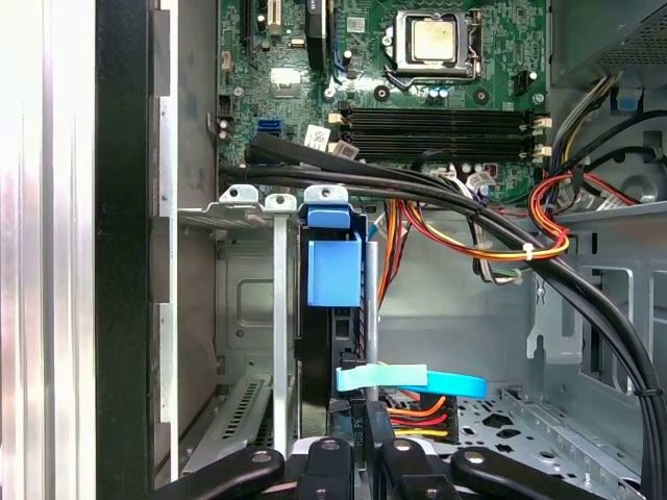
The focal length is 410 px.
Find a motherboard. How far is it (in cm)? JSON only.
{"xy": [397, 80], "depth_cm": 30.2}
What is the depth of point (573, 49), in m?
0.291
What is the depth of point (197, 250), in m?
0.265
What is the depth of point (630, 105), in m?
0.319
